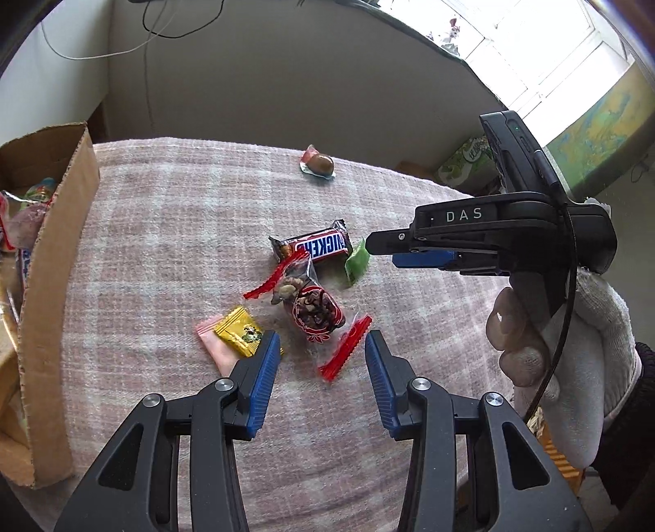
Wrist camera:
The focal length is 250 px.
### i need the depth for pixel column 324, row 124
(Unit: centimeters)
61.9cm

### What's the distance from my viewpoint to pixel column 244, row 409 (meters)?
0.070m

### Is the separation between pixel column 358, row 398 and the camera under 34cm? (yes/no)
yes

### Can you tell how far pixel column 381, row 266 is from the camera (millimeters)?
242mm

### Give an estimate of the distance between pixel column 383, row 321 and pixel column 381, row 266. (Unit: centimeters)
5.5cm

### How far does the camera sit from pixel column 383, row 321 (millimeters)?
218mm

